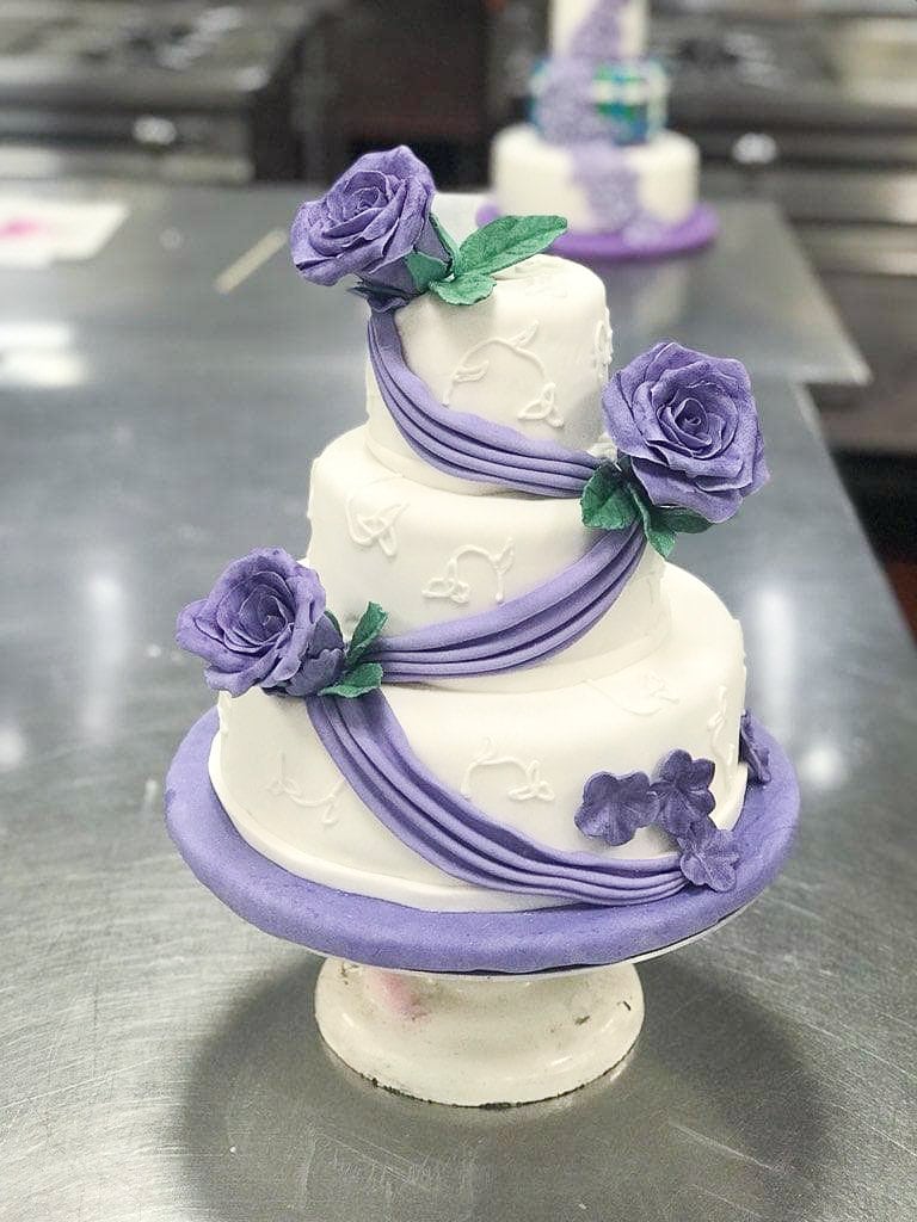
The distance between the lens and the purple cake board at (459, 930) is 4.1 ft.
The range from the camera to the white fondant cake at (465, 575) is 4.2 ft.
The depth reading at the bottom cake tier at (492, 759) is 4.2 ft.
